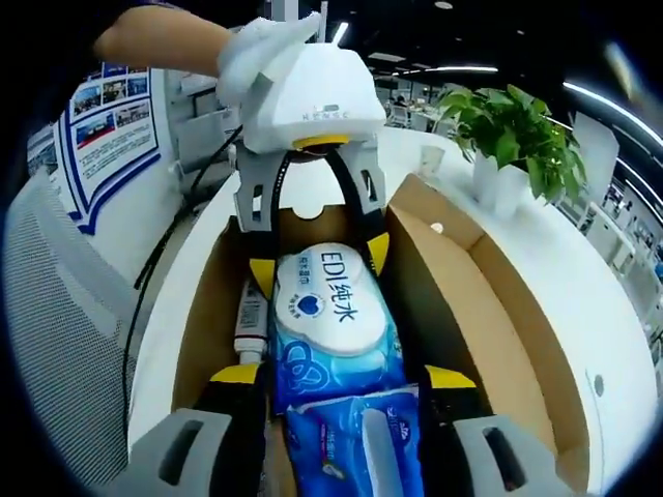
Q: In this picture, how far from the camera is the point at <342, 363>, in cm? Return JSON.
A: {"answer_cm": 12.4}
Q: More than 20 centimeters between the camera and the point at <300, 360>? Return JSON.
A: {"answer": false}
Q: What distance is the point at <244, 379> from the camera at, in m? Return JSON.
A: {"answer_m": 0.080}
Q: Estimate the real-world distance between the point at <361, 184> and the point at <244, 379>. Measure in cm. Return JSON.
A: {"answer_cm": 14.3}
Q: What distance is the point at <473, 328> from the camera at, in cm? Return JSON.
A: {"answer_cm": 11.5}
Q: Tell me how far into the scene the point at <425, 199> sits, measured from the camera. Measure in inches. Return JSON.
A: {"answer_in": 8.2}
